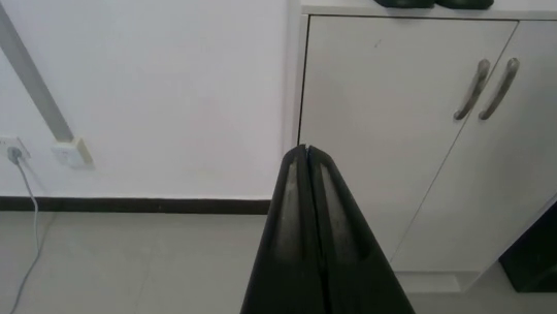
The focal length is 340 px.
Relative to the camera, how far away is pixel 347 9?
37.5cm

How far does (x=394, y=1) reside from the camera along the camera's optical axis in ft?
1.201

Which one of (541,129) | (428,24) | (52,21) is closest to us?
(428,24)

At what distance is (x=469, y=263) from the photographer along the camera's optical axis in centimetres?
79.9

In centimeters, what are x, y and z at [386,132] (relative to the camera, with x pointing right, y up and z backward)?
(16.0, 3.6, -50.3)

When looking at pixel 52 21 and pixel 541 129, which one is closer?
pixel 541 129

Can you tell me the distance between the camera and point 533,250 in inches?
33.84

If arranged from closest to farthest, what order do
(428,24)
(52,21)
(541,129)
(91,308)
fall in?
(428,24), (541,129), (52,21), (91,308)

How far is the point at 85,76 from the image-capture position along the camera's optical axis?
0.741 meters

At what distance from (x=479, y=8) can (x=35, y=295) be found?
1136mm

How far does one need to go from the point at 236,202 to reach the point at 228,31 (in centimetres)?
52.7

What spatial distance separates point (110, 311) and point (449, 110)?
905mm

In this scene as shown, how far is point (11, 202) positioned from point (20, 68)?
52.5 centimetres

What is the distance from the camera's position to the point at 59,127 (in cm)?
81.7

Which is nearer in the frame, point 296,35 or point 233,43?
point 296,35

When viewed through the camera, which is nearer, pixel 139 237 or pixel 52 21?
pixel 52 21

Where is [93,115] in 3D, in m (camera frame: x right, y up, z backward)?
(-0.443, 0.099, -0.808)

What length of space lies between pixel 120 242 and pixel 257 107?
0.589 meters

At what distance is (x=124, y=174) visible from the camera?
0.945m

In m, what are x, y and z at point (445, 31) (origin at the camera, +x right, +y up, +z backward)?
(0.195, 0.147, -0.400)

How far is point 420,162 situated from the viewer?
55.3 cm

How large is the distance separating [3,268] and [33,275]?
93 millimetres

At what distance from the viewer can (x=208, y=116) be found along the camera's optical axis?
2.680 feet
